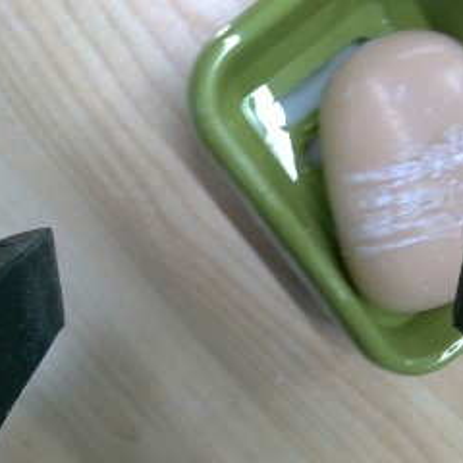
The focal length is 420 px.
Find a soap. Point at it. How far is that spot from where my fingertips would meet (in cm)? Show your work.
Where the fingertips would meet: at (267, 255), depth ≈ 11.2 cm
Soap: at (409, 130), depth ≈ 12.5 cm
Forward = object depth − fingertip depth = 12.5 − 11.2 = 1.3 cm
Right of the fingertips ≈ 4.4 cm
Down from the fingertips ≈ -3.7 cm
Total distance = √(forward² + right² + down²) = √(1.3² + 4.4² + (-3.7)²) = 5.9 cm
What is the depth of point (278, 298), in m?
0.168
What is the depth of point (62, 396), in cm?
16.4
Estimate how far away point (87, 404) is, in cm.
16.6
